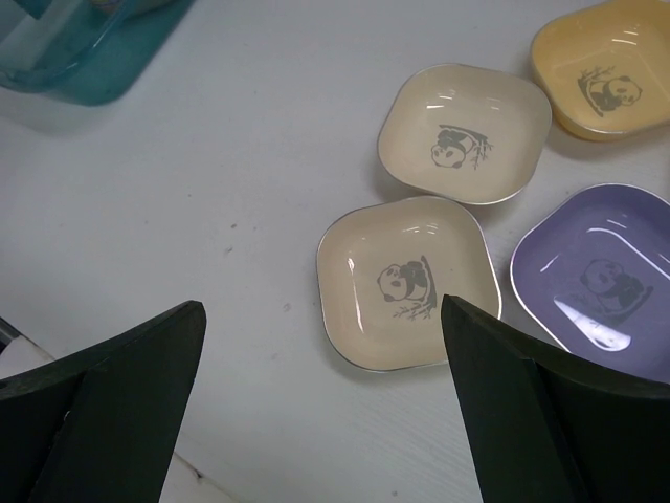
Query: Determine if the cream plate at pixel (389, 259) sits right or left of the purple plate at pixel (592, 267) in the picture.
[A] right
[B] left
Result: [B]
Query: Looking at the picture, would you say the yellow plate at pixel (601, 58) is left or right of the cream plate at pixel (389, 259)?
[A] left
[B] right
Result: [B]
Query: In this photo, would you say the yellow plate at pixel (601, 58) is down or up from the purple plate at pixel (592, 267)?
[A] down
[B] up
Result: [B]
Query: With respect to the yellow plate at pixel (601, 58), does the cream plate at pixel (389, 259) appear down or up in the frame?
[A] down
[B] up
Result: [A]
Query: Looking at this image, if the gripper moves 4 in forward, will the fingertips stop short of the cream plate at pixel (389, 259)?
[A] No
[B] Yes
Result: [B]
